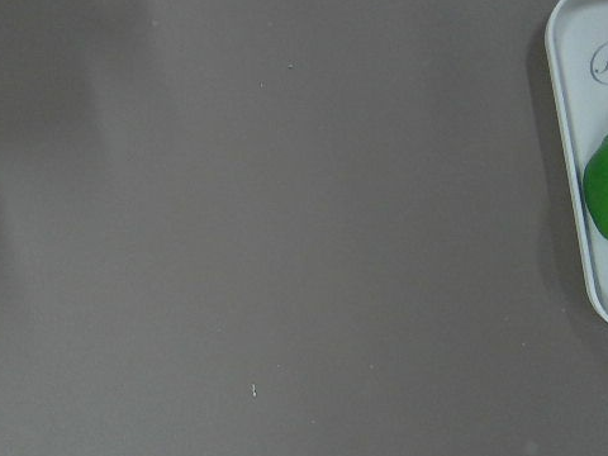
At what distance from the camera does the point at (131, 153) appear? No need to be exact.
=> 37 centimeters or so.
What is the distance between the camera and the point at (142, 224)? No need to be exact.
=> The depth is 37 centimeters.
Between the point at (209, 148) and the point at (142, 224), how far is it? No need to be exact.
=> About 6 centimeters apart.
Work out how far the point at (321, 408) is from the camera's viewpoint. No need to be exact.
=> It's 37 centimeters away.
